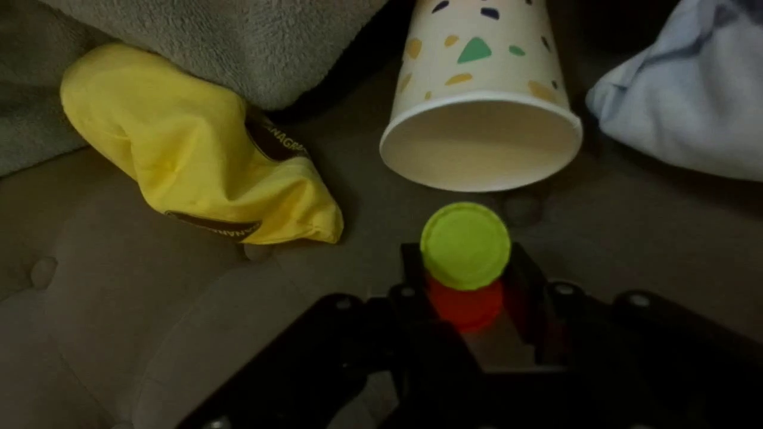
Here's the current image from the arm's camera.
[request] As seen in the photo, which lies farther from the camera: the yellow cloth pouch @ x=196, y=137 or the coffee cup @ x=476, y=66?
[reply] yellow cloth pouch
